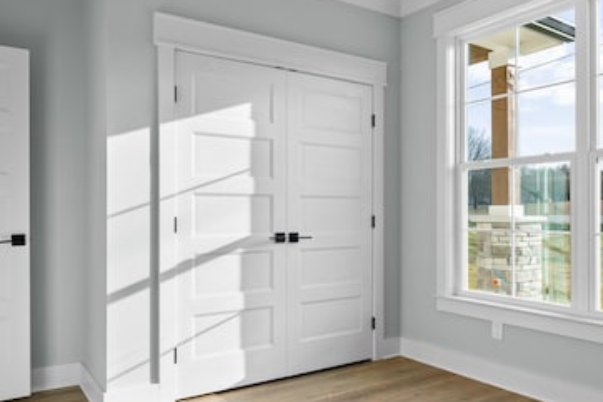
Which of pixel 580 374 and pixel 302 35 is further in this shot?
pixel 302 35

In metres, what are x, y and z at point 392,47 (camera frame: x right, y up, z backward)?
(0.72, 1.21, -4.35)

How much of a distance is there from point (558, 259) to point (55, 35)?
3481 mm

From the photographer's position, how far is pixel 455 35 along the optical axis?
13.1ft

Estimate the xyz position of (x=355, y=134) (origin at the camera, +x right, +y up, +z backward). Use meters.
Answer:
(0.40, 0.50, -4.10)

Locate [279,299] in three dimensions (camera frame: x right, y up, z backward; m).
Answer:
(-0.15, -0.67, -3.72)

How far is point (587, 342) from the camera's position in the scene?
10.1 feet

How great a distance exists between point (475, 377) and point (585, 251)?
1150 mm

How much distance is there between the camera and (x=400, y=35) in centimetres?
439

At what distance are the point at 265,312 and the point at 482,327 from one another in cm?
147

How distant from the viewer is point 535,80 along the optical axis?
138 inches

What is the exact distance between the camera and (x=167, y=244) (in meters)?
3.25

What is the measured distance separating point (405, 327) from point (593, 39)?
7.89ft

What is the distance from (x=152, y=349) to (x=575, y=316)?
2.48 m

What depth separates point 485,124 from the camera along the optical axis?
3827mm

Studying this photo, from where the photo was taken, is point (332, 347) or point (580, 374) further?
point (332, 347)

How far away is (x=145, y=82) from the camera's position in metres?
3.24

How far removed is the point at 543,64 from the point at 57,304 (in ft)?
11.4

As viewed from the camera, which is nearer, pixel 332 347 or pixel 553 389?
pixel 553 389

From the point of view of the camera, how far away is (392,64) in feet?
14.2

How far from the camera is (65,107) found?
3612mm
